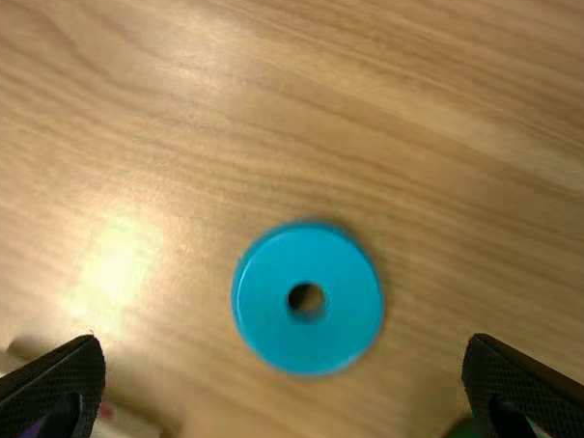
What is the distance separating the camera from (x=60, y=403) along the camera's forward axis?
3.07 inches

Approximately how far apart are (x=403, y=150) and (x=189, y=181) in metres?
0.096

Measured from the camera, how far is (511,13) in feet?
0.543

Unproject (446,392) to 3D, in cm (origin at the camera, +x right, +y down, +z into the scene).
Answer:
(6.8, 7.6, 16.5)

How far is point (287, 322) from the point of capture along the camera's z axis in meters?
0.146

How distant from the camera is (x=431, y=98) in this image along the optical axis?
0.544 feet

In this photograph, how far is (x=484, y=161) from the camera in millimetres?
165

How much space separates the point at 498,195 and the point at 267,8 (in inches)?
5.18

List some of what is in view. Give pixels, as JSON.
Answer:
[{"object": "light blue ring", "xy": [265, 318]}, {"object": "dark green ring", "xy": [460, 435]}]

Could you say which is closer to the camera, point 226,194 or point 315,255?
point 315,255

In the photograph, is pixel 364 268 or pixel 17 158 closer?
pixel 364 268

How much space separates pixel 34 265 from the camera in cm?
16.7

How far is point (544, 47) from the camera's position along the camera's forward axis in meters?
0.165

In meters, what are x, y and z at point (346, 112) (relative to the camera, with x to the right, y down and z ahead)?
(0.024, -0.047, 0.166)

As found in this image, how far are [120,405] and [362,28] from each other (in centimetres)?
20.2

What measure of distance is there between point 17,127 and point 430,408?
0.741 ft

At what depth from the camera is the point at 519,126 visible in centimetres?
16.5
